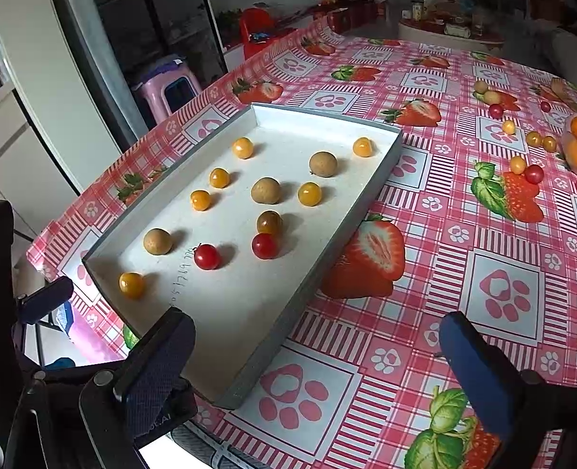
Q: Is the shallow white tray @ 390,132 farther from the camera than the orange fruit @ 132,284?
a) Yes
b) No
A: a) Yes
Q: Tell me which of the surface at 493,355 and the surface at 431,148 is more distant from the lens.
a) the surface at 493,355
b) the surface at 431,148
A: b) the surface at 431,148
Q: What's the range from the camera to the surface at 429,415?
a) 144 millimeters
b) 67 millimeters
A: a) 144 millimeters
